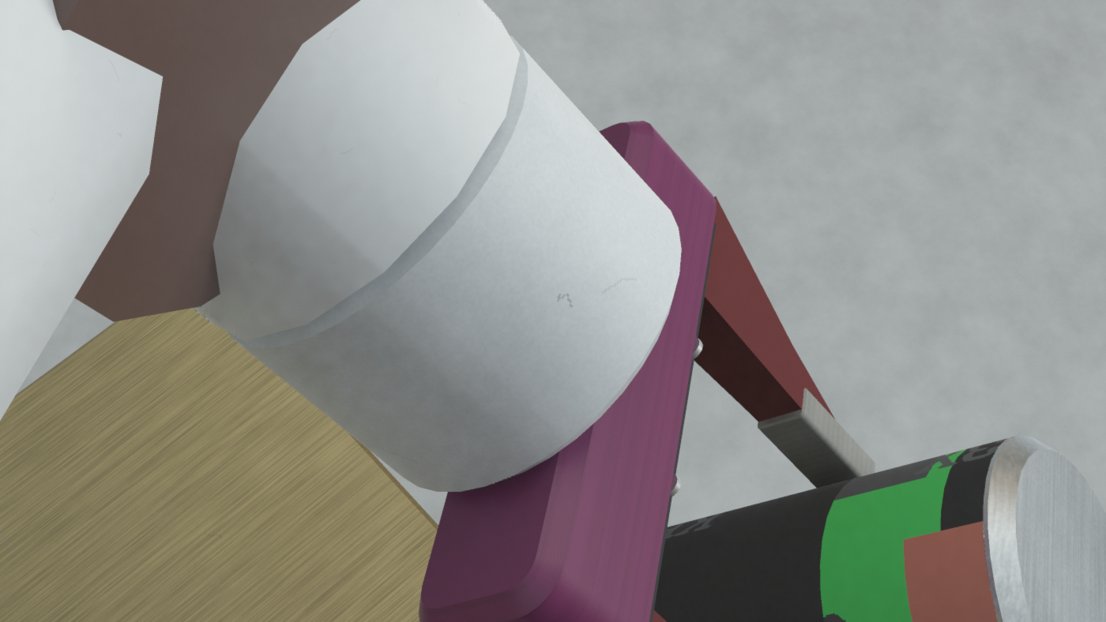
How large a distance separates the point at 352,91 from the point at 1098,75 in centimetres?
149.4

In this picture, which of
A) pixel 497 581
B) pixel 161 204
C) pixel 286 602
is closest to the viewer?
pixel 161 204

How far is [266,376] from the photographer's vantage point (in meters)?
0.611

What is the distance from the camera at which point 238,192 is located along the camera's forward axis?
228 millimetres

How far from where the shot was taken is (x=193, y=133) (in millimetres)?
211

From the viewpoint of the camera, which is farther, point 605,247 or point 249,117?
point 605,247

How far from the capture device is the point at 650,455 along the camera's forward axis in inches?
11.22

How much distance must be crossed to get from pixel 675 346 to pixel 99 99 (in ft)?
0.481

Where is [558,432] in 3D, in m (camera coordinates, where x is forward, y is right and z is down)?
(0.263, 0.001, 0.021)

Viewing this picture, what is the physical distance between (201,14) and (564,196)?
7.6 cm

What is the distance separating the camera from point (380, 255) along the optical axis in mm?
237

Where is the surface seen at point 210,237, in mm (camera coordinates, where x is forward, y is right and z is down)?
(232, -51, -11)

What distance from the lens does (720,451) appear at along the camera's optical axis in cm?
140.5

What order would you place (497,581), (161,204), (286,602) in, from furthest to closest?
1. (286,602)
2. (497,581)
3. (161,204)

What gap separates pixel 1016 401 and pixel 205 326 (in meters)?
0.988

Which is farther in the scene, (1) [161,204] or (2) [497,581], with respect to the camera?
(2) [497,581]

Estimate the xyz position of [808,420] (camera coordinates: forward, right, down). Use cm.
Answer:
(36.0, 5.9, 2.5)

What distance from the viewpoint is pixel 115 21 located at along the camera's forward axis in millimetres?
183

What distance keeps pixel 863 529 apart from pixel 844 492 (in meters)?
0.018

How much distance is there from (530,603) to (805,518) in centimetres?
10.8

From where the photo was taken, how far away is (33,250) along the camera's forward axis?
170 millimetres

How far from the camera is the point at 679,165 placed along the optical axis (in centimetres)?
32.6
